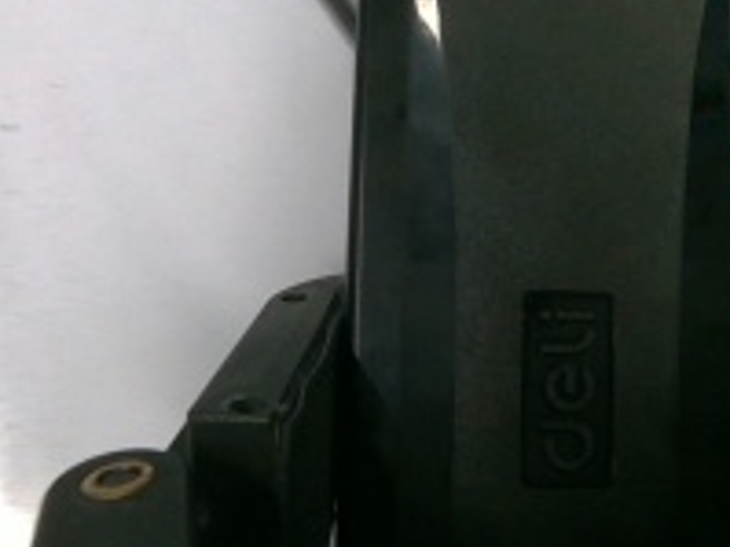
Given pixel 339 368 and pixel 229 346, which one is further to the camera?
pixel 229 346

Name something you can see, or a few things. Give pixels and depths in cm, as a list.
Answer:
- black eraser (566, 291): 7.4 cm

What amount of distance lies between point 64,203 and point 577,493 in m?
0.081

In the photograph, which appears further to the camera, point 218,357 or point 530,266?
point 218,357

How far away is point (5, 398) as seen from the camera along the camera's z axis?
11.3 cm

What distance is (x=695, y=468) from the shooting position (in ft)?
0.230

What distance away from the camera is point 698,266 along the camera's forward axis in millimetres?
73

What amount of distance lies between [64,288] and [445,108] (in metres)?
0.062

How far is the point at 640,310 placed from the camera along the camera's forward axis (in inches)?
2.86

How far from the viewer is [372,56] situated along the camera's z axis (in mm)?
84

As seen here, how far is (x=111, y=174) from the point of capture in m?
0.117

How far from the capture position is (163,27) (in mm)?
120

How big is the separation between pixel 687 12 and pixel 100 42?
0.081 metres

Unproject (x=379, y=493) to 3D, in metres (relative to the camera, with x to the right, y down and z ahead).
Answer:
(0.002, 0.020, 0.074)

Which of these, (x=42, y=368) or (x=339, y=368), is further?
(x=42, y=368)

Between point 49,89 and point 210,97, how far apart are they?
0.022 m

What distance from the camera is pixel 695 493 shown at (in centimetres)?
7.0

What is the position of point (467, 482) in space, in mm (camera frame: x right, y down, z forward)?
(10, 19, 72)
